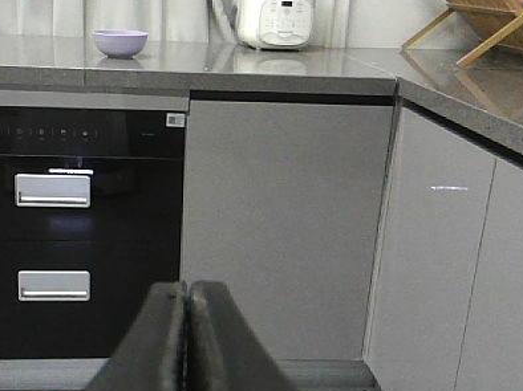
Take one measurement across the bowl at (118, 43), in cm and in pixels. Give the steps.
Real span ≈ 11.1 cm
Opposite edges: (96, 43), (144, 43)
Apparent span = 144 - 96 = 48 px
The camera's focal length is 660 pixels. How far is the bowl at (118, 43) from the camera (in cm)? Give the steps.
Depth = focal length × real span / apparent span = 660 × 11.1 / 48 = 152.6 cm
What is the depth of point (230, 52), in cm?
179.8
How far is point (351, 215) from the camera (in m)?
1.547
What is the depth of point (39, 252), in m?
1.533
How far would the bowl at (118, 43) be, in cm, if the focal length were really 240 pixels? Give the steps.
Depth = focal length × real span / apparent span = 240 × 11.1 / 48 = 55.5 cm
